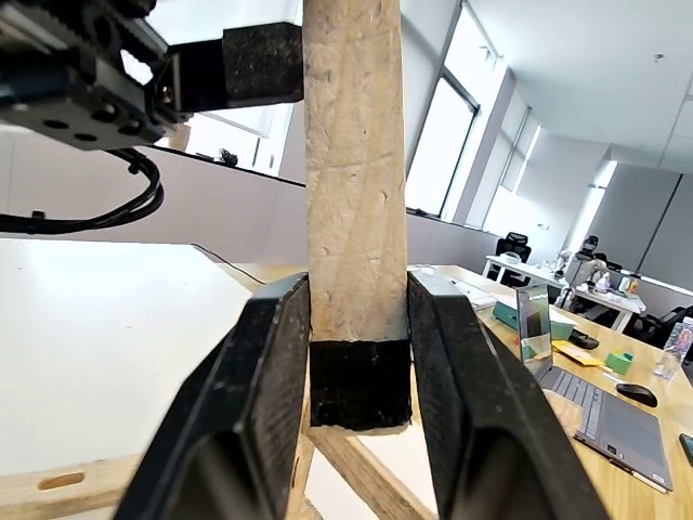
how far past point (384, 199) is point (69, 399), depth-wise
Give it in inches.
11.0 inches
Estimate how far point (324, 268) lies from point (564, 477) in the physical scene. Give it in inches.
2.6 inches
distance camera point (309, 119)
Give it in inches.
3.7 inches
